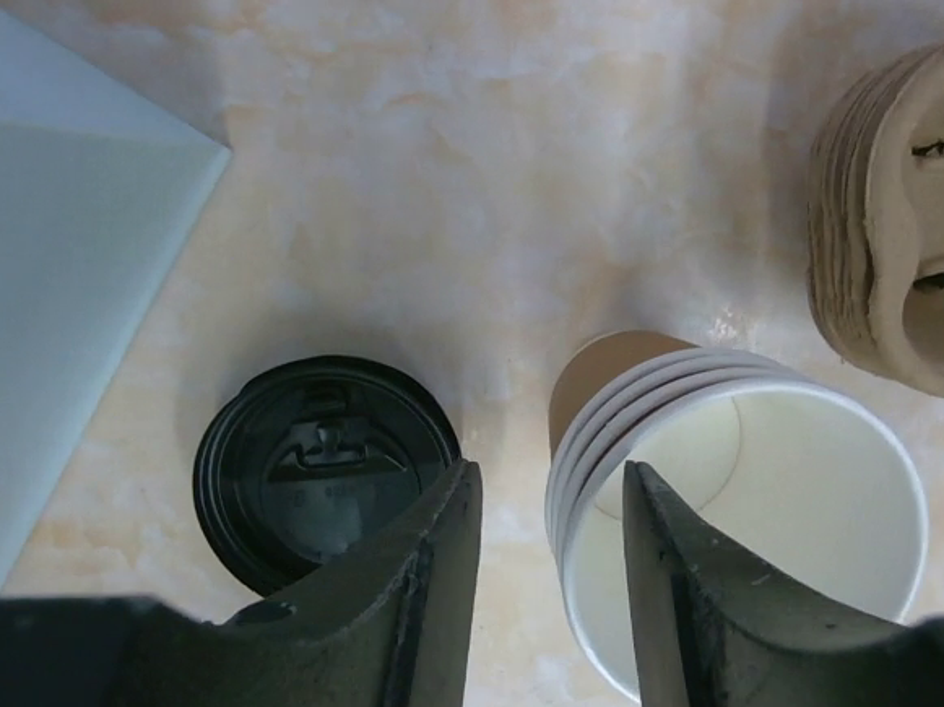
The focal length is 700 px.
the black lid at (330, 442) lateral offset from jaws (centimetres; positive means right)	-8.0
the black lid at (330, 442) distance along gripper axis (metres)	0.067
